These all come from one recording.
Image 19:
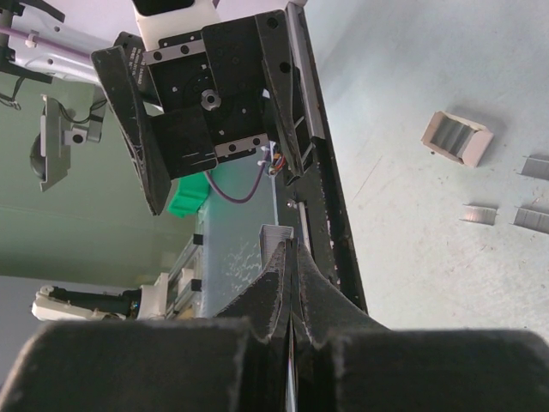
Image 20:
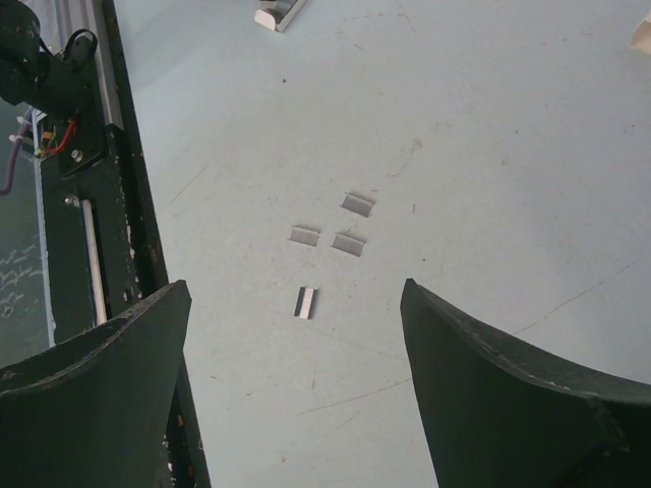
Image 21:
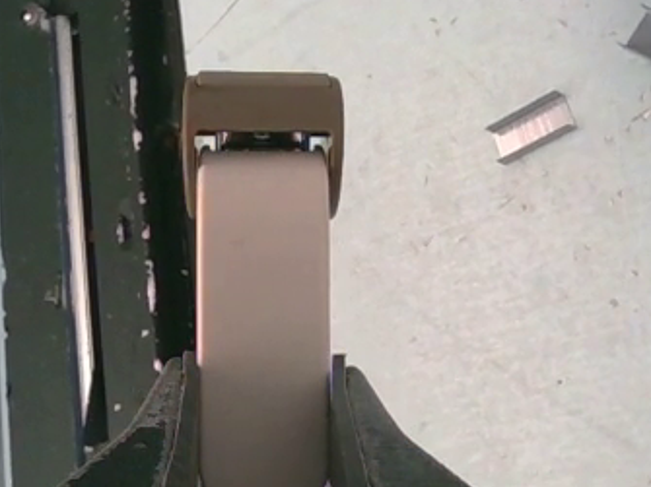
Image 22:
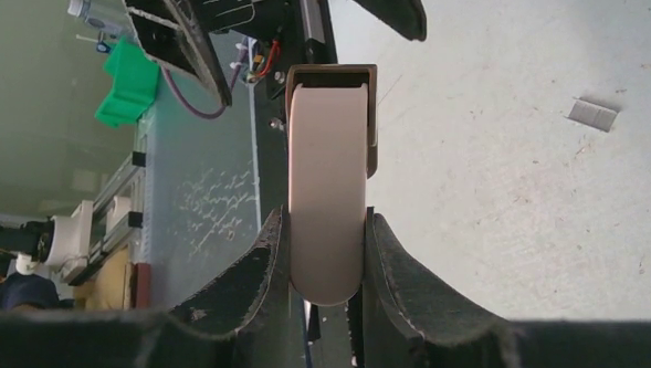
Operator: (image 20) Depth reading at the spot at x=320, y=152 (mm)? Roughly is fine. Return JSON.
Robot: {"value_mm": 406}
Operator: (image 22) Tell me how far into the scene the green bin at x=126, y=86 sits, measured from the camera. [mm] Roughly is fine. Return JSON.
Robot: {"value_mm": 899}
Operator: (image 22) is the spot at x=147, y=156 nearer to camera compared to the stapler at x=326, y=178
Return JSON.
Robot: {"value": false}
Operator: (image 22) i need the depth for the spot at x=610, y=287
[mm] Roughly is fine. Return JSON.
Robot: {"value_mm": 255}
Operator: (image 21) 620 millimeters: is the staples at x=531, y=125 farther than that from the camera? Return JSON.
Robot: {"value": false}
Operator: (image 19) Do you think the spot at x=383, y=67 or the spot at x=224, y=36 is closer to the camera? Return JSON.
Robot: {"value": "spot at x=224, y=36"}
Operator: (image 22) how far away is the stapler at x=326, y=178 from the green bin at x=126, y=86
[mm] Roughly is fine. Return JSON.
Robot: {"value_mm": 871}
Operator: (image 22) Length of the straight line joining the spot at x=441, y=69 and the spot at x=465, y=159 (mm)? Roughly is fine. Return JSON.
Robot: {"value_mm": 80}
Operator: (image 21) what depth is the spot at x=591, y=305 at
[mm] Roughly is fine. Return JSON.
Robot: {"value_mm": 259}
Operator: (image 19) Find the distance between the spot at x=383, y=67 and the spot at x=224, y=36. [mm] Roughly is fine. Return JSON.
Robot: {"value_mm": 231}
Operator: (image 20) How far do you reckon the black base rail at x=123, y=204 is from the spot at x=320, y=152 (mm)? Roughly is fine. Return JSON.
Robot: {"value_mm": 231}
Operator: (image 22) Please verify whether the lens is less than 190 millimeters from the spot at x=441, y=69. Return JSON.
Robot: {"value": false}
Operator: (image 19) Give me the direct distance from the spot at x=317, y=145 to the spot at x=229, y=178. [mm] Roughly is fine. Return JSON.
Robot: {"value_mm": 378}
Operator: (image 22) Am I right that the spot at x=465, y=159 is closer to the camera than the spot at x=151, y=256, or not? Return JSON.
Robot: {"value": true}
